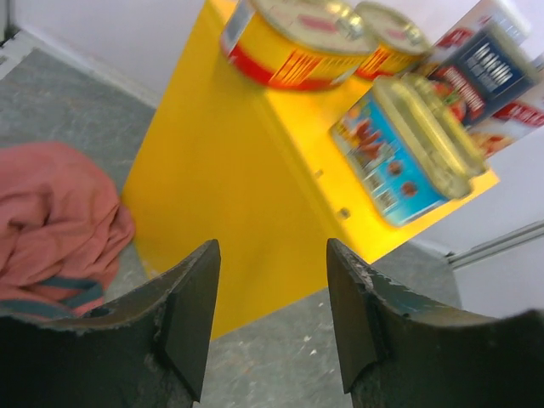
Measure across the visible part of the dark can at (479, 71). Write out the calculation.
Actual span: about 6.7 cm
Endpoints: (460, 48), (506, 104)
Span in the image = sqrt((506 - 460)^2 + (104 - 48)^2) = 72 px
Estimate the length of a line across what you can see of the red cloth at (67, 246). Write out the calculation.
Actual span: about 20.6 cm
Endpoints: (67, 145), (67, 311)
Span in the image = 311 - 145 = 166 px
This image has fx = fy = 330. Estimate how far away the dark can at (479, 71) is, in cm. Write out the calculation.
Depth = focal length * actual span / span in the image = 330 * 6.7 / 72 = 30.7 cm
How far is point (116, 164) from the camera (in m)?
0.53
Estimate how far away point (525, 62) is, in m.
0.28
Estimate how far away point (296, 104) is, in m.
0.25
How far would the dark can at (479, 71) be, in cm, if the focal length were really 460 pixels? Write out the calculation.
Depth = focal length * actual span / span in the image = 460 * 6.7 / 72 = 42.8 cm
